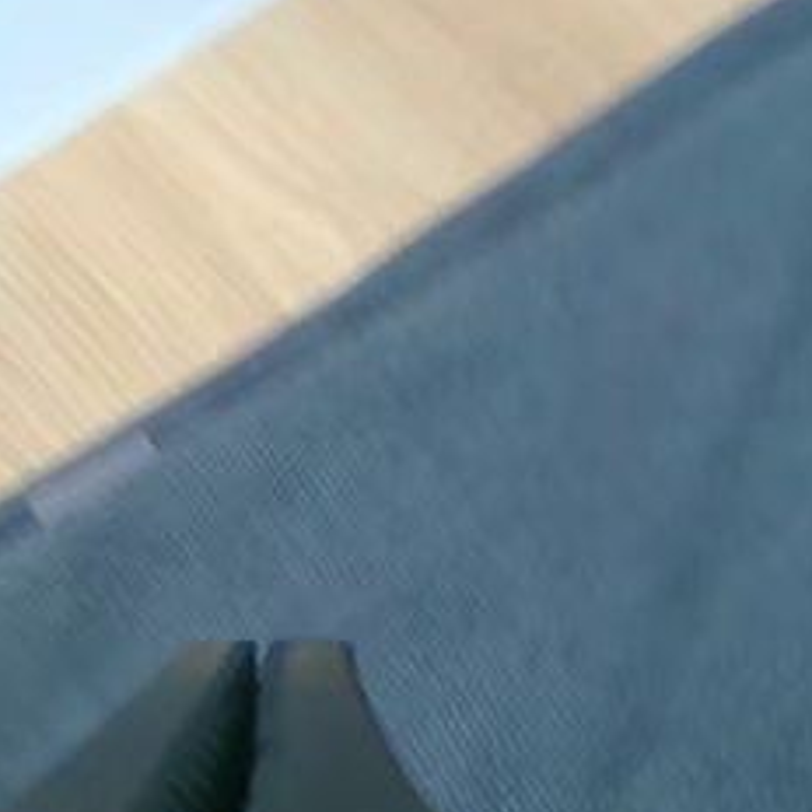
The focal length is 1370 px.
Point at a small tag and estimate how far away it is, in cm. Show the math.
Location: (71, 498)
Opposite edges: (33, 509), (154, 444)
Size in pixels = sqrt((154 - 33)^2 + (509 - 444)^2) = 137 px
Physical size ≈ 3.2 cm
Depth = focal length * physical size / size in pixels = 1370 * 3.2 / 137 = 32.0 cm
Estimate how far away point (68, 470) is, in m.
0.334
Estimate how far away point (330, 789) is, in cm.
9.3
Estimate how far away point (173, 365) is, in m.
0.345
